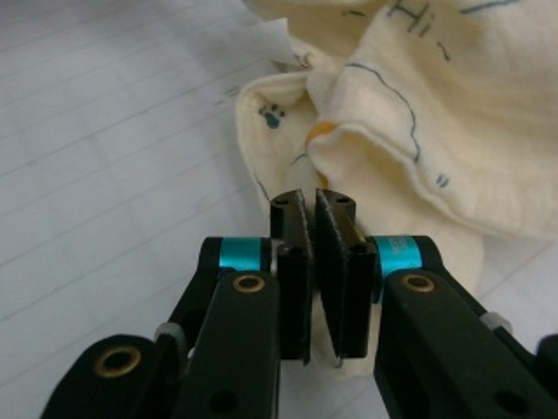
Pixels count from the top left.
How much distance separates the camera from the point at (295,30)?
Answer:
15.4 cm
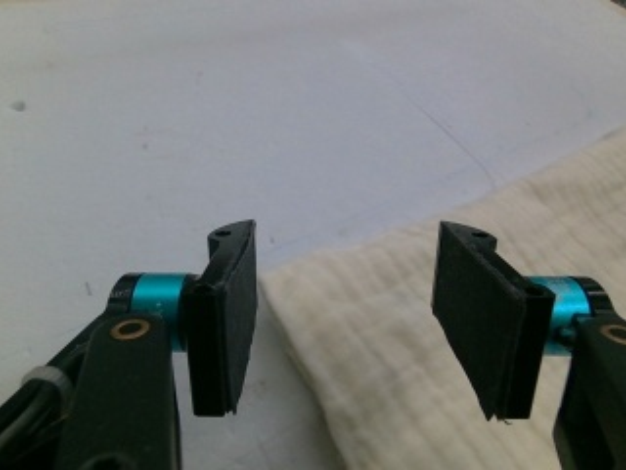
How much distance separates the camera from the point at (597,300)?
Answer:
7.6 cm
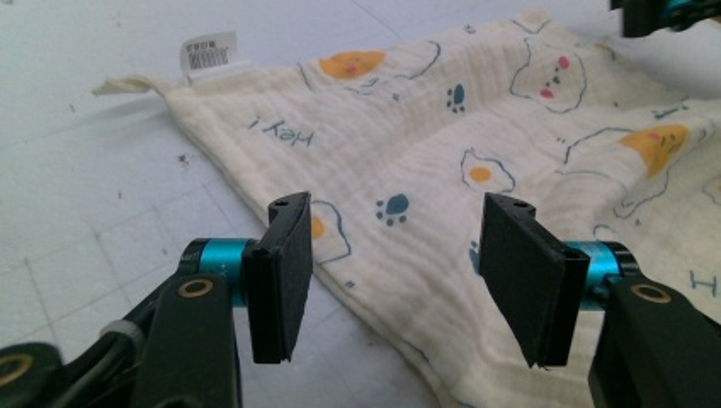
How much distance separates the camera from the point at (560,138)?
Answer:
20.7 cm
